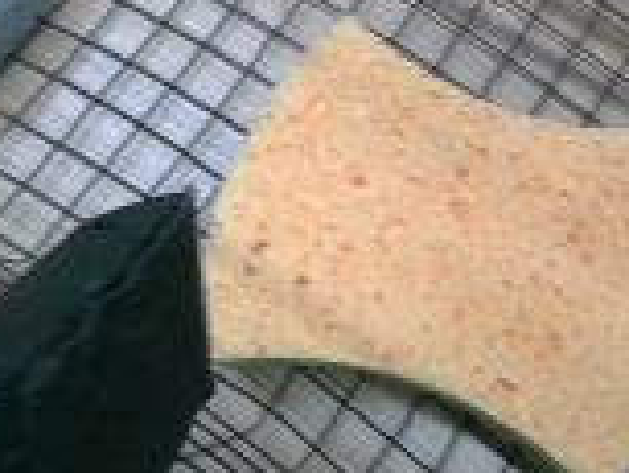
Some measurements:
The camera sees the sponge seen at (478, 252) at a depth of 17.8 cm.
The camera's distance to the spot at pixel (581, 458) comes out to 16.6 cm.
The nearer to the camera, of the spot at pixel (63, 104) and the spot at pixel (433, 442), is the spot at pixel (433, 442).
